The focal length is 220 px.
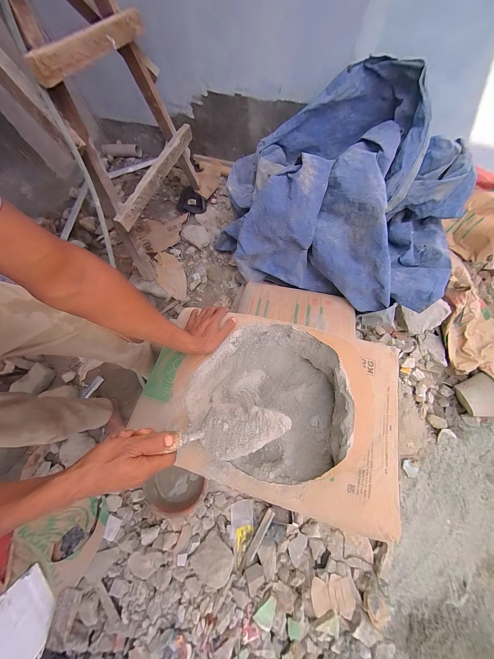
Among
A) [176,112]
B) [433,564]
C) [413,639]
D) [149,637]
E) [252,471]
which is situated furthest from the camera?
[176,112]

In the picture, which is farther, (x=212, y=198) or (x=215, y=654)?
(x=212, y=198)

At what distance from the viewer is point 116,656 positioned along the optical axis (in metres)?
0.808

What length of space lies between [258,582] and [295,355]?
3.180ft

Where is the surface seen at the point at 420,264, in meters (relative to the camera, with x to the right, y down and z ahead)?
(0.856, -0.320, 1.074)

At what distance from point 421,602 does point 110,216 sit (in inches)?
86.44

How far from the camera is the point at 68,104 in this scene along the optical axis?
2.493 feet

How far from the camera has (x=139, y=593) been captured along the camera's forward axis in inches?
32.69

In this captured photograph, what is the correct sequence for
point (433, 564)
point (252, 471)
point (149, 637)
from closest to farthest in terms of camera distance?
1. point (252, 471)
2. point (149, 637)
3. point (433, 564)

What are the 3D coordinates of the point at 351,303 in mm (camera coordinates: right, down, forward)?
(511, -126, 1060)

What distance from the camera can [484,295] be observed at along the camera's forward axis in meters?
1.444

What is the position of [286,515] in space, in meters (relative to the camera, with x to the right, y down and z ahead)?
(0.172, 0.811, 0.949)

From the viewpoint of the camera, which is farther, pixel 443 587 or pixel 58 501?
pixel 443 587

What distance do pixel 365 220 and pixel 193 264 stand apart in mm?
978

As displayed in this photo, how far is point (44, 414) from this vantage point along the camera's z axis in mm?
661

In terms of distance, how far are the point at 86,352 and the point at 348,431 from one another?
2.012ft

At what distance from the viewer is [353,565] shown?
38.19 inches

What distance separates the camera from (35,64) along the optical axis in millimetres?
638

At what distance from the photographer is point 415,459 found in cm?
110.4

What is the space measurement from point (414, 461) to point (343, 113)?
1.812 m

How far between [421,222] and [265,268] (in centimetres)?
86.2

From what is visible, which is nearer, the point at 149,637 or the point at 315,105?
the point at 149,637

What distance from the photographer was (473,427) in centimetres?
119.9
